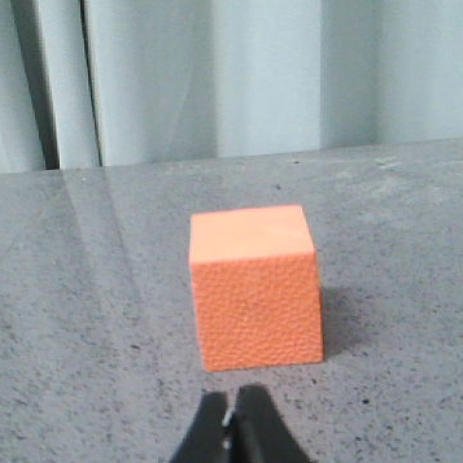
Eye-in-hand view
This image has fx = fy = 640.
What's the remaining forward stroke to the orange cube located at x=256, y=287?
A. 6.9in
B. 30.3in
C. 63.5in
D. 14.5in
A
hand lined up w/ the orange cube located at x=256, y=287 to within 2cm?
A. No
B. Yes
A
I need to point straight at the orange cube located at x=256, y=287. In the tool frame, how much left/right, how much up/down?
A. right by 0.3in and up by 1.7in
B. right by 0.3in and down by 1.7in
B
